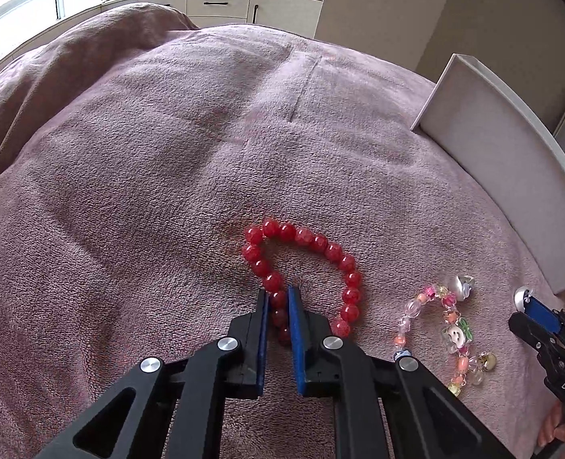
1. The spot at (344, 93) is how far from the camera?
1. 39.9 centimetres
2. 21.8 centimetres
2
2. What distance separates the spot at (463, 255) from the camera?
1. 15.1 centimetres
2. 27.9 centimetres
1
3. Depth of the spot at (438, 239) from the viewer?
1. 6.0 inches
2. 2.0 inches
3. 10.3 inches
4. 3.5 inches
1
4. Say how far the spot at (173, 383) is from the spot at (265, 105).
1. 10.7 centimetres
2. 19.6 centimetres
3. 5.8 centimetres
2
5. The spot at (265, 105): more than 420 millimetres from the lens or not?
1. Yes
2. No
2
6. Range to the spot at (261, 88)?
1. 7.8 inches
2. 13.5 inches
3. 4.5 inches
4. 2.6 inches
1
